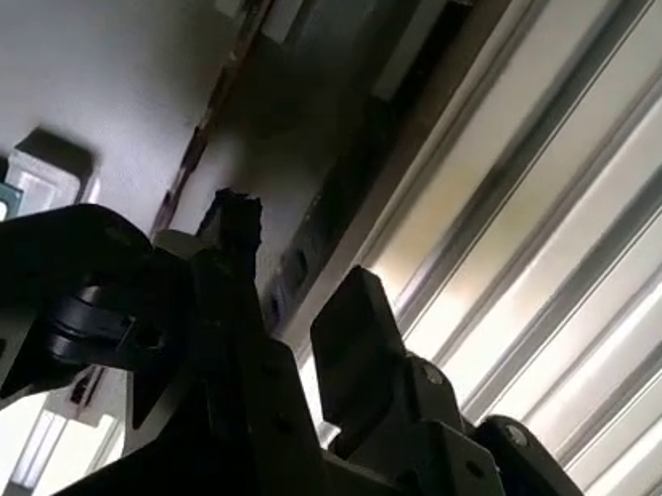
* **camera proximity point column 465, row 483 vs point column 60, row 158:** Point column 465, row 483
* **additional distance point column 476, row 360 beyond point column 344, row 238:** 5 centimetres
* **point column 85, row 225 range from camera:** 10 centimetres
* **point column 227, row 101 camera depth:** 16 centimetres
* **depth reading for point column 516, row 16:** 16 centimetres
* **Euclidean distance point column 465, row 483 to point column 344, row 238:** 8 centimetres
